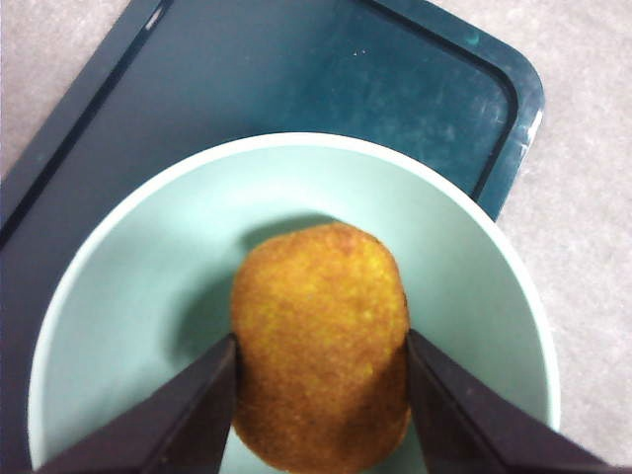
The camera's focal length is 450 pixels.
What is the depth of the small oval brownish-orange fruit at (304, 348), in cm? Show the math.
True span ≈ 4.2 cm
Edges: (240, 350), (404, 347)
Span in pixels = √((404 - 240)² + (350 - 347)²) = 164 px
Depth = focal length · true span / span in pixels = 450 · 4.2 / 164 = 11.5 cm
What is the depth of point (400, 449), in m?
0.133
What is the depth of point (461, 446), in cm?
8.3
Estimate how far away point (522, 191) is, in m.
0.182
